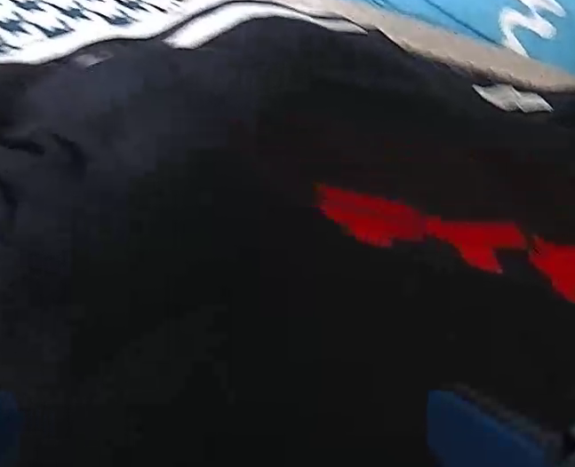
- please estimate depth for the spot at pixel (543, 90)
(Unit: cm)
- 36.5 centimetres
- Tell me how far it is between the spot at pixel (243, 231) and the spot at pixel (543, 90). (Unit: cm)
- 22.7 centimetres
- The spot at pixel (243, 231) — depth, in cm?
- 23.6 centimetres
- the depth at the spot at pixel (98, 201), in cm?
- 22.8 centimetres
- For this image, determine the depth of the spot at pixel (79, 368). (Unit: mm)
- 189 millimetres
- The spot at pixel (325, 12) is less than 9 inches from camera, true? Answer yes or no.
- No
